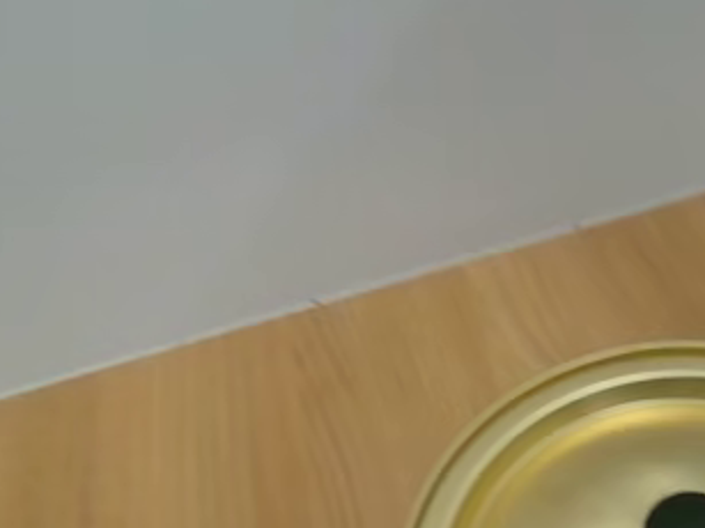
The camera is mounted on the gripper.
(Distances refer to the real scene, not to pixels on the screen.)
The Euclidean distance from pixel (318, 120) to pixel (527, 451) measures 18.0 cm.
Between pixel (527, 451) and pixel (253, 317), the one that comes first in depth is pixel (527, 451).
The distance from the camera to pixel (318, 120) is 39.9 cm.
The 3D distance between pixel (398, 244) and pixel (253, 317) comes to 8.5 cm.
